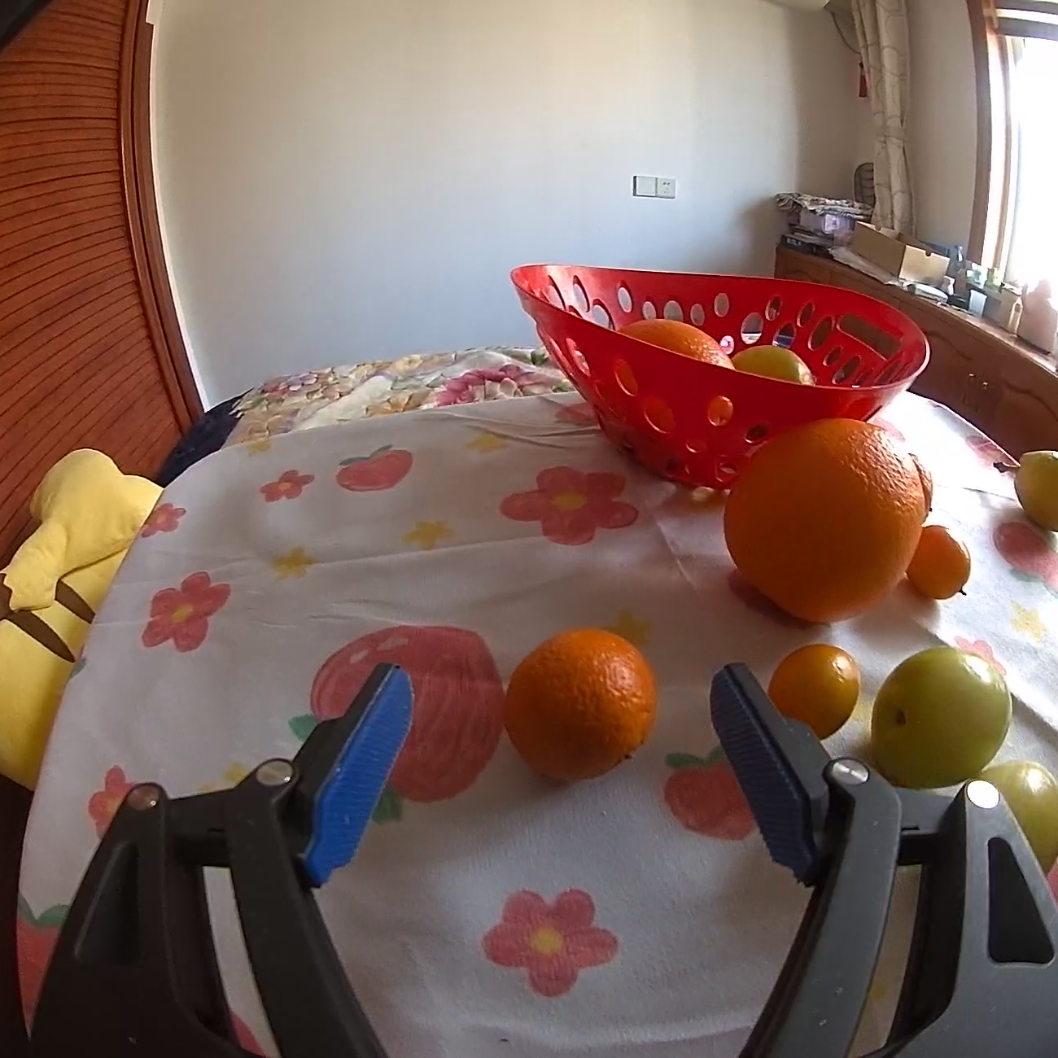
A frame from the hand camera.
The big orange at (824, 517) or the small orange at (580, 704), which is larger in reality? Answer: The big orange.
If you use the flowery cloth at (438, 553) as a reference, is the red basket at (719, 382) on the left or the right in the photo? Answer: Right.
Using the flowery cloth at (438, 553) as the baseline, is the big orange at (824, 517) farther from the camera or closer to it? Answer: Closer.
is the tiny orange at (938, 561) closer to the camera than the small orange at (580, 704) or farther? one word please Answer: Farther.
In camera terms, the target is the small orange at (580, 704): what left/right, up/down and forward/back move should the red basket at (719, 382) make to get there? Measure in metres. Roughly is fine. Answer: 0.06 m left / 0.10 m down / 0.05 m back.
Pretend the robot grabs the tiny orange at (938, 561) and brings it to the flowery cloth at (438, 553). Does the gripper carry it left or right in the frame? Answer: Left.
